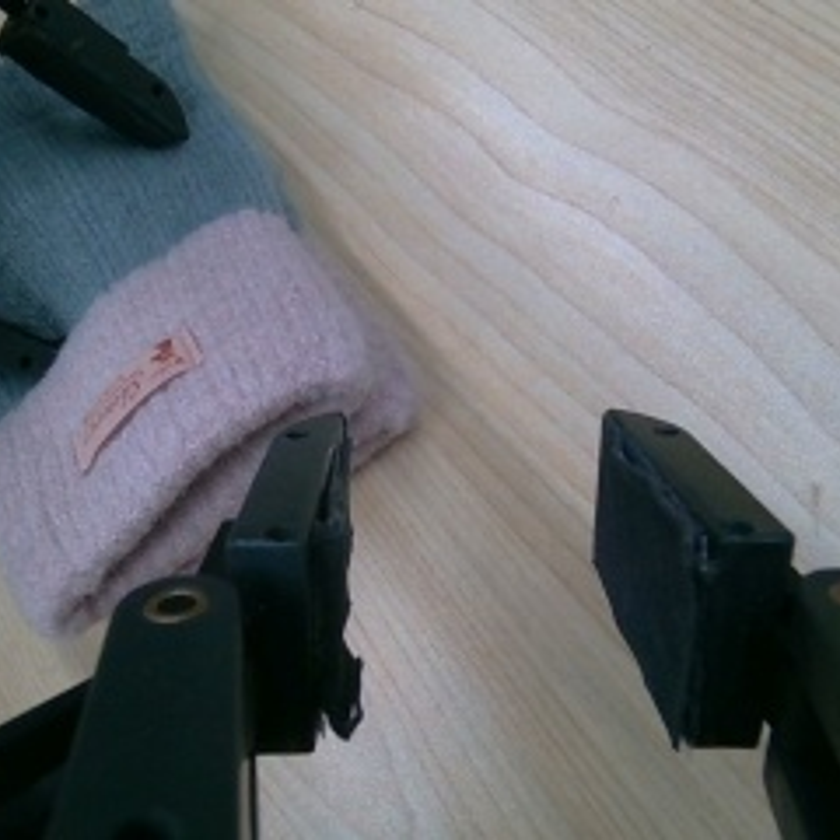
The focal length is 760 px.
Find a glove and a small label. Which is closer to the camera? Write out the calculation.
Glove: at (127, 246), depth ≈ 17.7 cm
Small label: at (173, 358), depth ≈ 13.7 cm
Depths: 13.7 < 17.7
Answer: small label
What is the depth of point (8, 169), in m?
0.188
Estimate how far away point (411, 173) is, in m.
0.182
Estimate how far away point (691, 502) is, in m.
0.075
